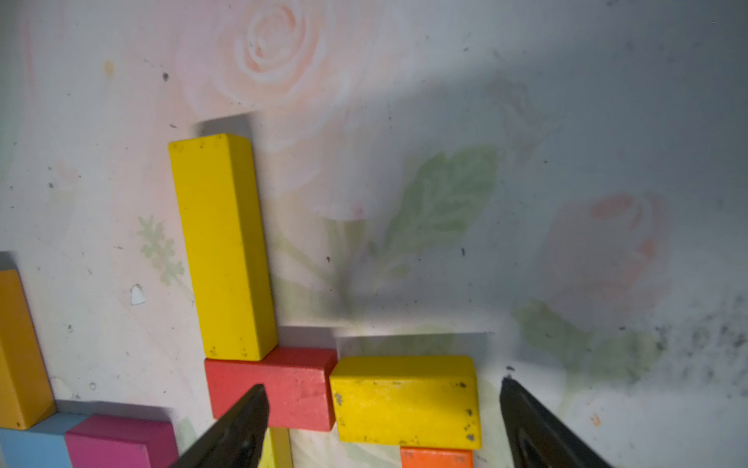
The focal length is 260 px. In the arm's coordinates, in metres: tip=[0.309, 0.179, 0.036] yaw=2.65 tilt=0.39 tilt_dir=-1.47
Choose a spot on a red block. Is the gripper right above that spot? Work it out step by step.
Red block: at (292, 373)
Where the gripper would land: (384, 367)
Gap right in the picture ~ -0.040 m
Gap up in the picture ~ -0.006 m
Picture right, in the arm's axes = (cos(yaw), sin(yaw)) = (cos(2.65), sin(2.65)) = (-0.882, 0.472)
Picture up, in the arm's axes = (-sin(yaw), cos(yaw)) = (-0.472, -0.882)
Move = gap right * picture right + gap up * picture up = -0.040 * (-0.882, 0.472) + (-0.006) * (-0.472, -0.882) = (0.038, -0.014) m
New position = tip + move = (0.309, 0.179) + (0.038, -0.014) = (0.347, 0.165) m
Distance to move = sqrt(0.038**2 + (-0.014)**2) = 0.040 m
Lined up (within 0.02 m)? 0.040 >= 0.02, so no
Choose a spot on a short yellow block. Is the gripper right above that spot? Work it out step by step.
Short yellow block: at (276, 445)
Where the gripper would land: (384, 367)
Gap right in the picture ~ -0.053 m
Gap up in the picture ~ -0.047 m
Picture right, in the arm's axes = (cos(yaw), sin(yaw)) = (cos(2.65), sin(2.65)) = (-0.882, 0.472)
Picture up, in the arm's axes = (-sin(yaw), cos(yaw)) = (-0.472, -0.882)
Move = gap right * picture right + gap up * picture up = -0.053 * (-0.882, 0.472) + (-0.047) * (-0.472, -0.882) = (0.069, 0.016) m
New position = tip + move = (0.309, 0.179) + (0.069, 0.016) = (0.378, 0.195) m
Distance to move = sqrt(0.069**2 + 0.016**2) = 0.071 m
Lined up (within 0.02 m)? 0.071 >= 0.02, so no
